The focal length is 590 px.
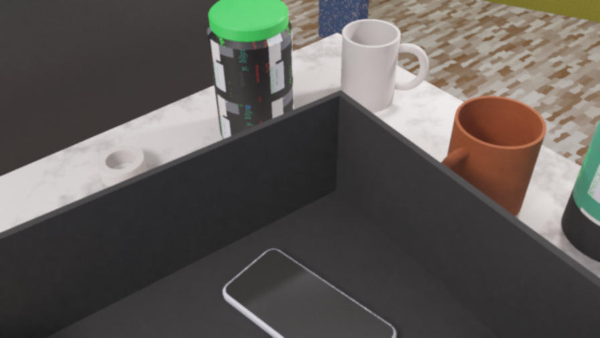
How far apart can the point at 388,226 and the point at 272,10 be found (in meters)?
0.24

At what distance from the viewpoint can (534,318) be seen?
1.424ft

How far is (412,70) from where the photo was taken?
7.802 feet

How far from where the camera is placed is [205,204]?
510mm

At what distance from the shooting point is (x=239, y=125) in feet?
2.10

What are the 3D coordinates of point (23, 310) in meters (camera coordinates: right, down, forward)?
(-0.212, 0.108, 0.455)

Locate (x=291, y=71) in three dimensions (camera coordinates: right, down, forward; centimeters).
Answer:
(-0.9, -10.3, 63.0)

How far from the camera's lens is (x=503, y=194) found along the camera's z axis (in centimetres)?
55.2

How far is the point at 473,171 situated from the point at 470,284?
112 mm

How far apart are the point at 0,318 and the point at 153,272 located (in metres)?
0.12

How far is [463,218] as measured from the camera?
45.7 centimetres

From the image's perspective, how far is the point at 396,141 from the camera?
1.608 feet

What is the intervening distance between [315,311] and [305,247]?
7.9cm

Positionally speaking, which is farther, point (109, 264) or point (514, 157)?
point (514, 157)

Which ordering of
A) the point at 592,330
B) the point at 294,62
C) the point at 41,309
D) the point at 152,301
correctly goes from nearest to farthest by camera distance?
1. the point at 592,330
2. the point at 41,309
3. the point at 152,301
4. the point at 294,62

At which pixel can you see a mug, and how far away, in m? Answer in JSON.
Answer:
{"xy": [493, 161], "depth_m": 0.528}

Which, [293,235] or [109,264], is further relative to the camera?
[293,235]

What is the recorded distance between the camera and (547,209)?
59.2 centimetres

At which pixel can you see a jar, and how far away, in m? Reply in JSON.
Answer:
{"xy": [250, 62], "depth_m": 0.585}
